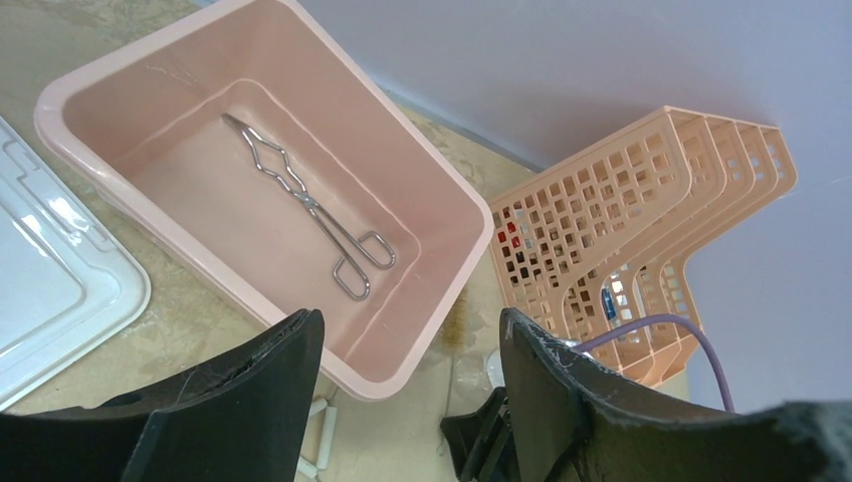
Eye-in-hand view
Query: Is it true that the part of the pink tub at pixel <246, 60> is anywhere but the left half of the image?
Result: no
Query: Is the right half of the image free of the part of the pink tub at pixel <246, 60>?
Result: yes
